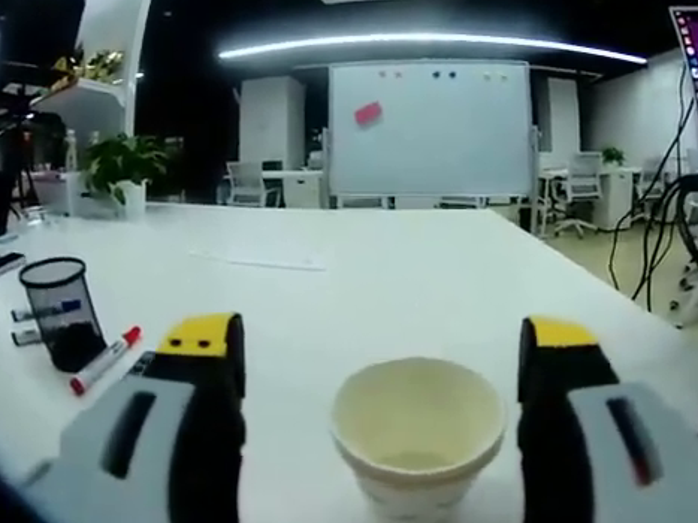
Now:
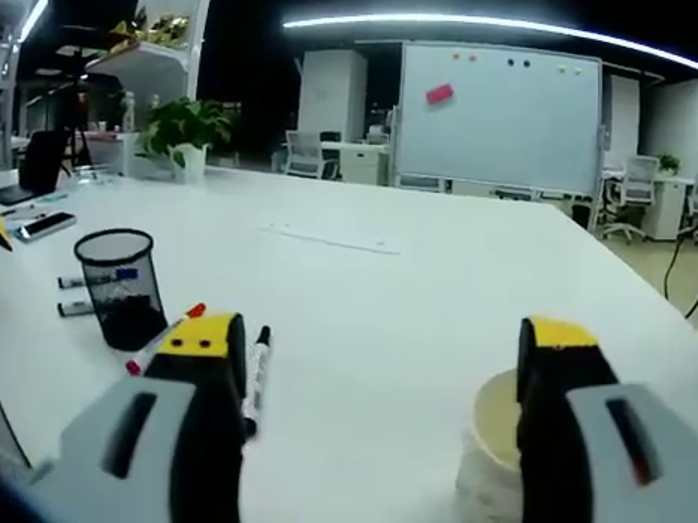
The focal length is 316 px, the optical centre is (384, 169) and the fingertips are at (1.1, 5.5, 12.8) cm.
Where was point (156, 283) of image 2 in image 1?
[93, 309]
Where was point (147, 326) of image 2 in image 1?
[89, 349]
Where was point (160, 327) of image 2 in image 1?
[100, 349]
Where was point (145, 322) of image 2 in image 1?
[87, 346]
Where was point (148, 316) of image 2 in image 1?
[91, 341]
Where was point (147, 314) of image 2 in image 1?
[89, 340]
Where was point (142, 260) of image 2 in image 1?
[77, 284]
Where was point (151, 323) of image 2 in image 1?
[93, 346]
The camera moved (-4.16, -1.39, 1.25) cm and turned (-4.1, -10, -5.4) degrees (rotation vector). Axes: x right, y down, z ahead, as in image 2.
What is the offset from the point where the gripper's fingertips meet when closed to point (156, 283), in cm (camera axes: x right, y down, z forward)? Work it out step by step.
Same point in image 1: (93, 309)
Lens distortion: too large to triangulate
Estimated depth ≈ 23.3 cm
Right of the camera ≈ -22.2 cm
Down from the camera ≈ 11.1 cm
Offset = (right, down, depth) - fingertips = (-22.2, 11.1, 23.3) - (1.1, 5.5, 12.8) = (-23.3, 5.6, 10.5) cm
Between the fingers? no
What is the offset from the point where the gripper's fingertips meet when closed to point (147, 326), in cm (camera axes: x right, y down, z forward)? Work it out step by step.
Same point in image 1: (89, 349)
Lens distortion: too large to triangulate
Estimated depth ≈ 20.4 cm
Right of the camera ≈ -22.1 cm
Down from the camera ≈ 14.7 cm
Offset = (right, down, depth) - fingertips = (-22.1, 14.7, 20.4) - (1.1, 5.5, 12.8) = (-23.2, 9.2, 7.6) cm
Between the fingers? no
